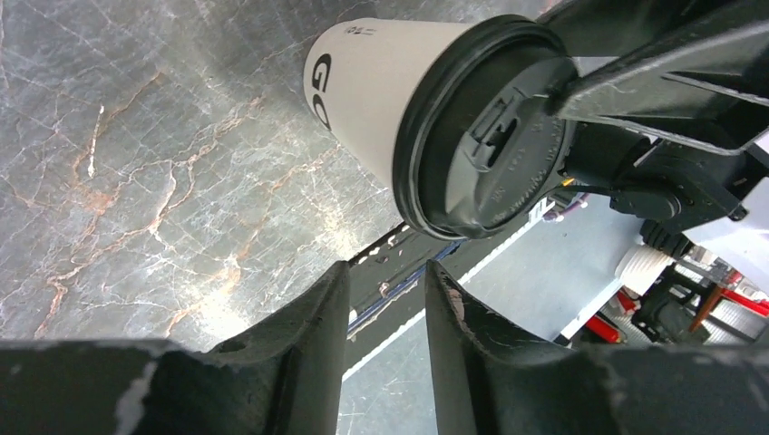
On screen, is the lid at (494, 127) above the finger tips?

Yes.

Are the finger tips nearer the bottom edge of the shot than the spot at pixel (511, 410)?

No.

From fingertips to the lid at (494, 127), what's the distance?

Around 64 millimeters.

